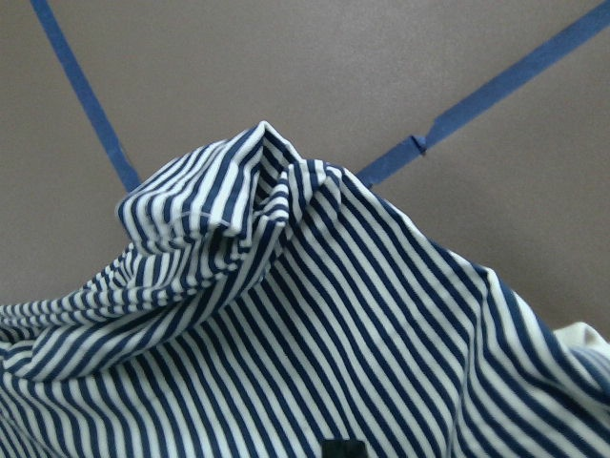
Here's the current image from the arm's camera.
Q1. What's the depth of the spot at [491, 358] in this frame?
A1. I'd estimate 15.1 cm.

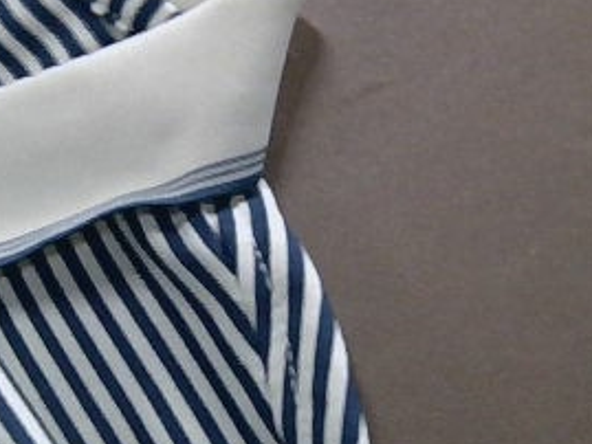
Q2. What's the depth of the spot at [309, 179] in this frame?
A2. I'd estimate 20.2 cm.

